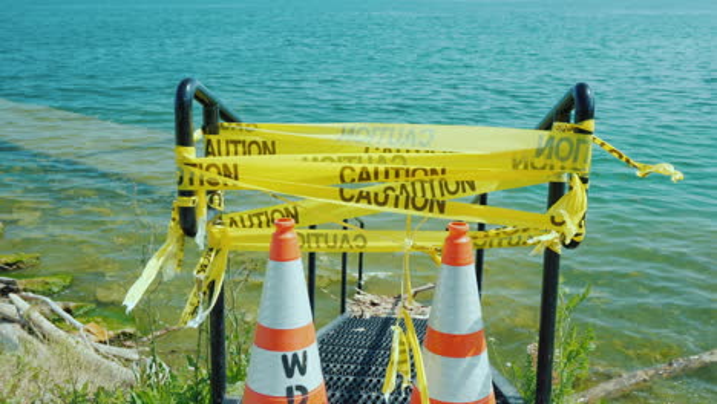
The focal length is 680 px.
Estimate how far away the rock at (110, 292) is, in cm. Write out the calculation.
Edge pixels: (94, 292), (125, 291)
True size ~ 34.8 cm
Apparent size = sqrt((125 - 94)**2 + (292 - 291)**2) = 31 px
Depth = focal length * true size / apparent size = 680 * 34.8 / 31 = 763.4 cm
